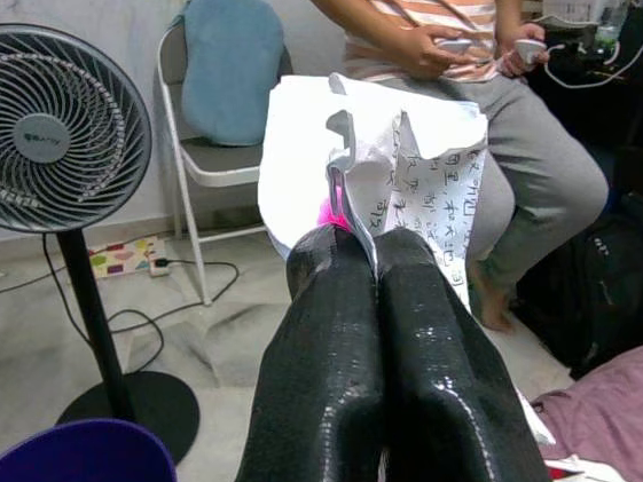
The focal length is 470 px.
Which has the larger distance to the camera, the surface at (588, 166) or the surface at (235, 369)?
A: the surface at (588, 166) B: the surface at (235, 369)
B
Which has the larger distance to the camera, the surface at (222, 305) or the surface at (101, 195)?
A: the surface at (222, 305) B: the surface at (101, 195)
A
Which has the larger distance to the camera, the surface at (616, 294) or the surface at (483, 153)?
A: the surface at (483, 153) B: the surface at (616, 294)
B
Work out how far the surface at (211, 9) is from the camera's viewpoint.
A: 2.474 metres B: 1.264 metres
B
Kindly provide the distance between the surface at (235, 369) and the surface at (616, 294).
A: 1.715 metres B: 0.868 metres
B
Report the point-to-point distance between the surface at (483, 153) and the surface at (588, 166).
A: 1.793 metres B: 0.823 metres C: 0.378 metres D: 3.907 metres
B
